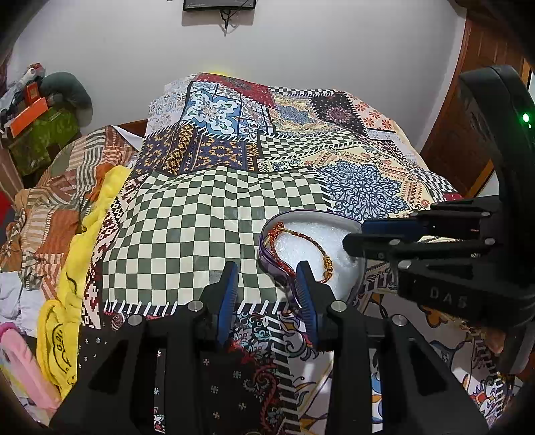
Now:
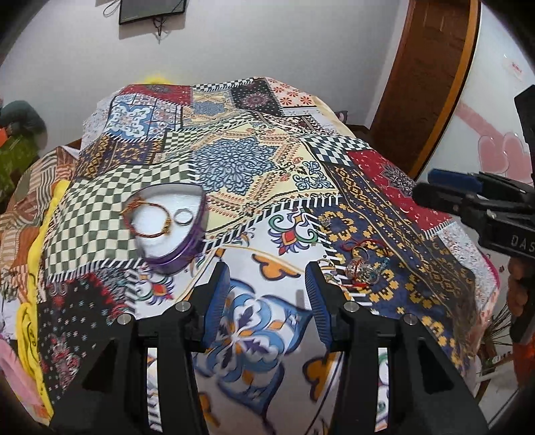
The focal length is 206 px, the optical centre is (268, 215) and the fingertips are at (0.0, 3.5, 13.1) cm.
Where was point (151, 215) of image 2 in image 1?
[297, 249]
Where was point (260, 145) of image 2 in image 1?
[383, 177]
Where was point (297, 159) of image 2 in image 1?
[424, 201]
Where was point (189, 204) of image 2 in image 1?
[339, 239]
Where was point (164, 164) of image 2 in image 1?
[283, 177]
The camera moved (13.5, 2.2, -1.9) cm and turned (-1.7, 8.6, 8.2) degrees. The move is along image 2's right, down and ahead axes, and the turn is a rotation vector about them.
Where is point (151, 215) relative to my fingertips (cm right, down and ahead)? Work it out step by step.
In image 1: (297, 249)
Lens distortion: too large to triangulate
Depth by eye ~ 20.2 cm
Right of the camera ~ -12.9 cm
Down from the camera ~ 0.0 cm
Offset = (right, down, depth) - fingertips = (-12.9, 0.0, 20.2) - (0.0, 3.5, 13.1) = (-12.9, -3.5, 7.1) cm
Between the fingers? no
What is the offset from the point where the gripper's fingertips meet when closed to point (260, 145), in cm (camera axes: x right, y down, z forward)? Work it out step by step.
In image 1: (383, 177)
Lens distortion: too large to triangulate
Depth by eye ~ 31.7 cm
Right of the camera ~ -1.1 cm
Down from the camera ~ -11.2 cm
Offset = (right, down, depth) - fingertips = (-1.1, -11.2, 31.7) - (0.0, 3.5, 13.1) = (-1.1, -14.7, 18.6) cm
Between the fingers? no
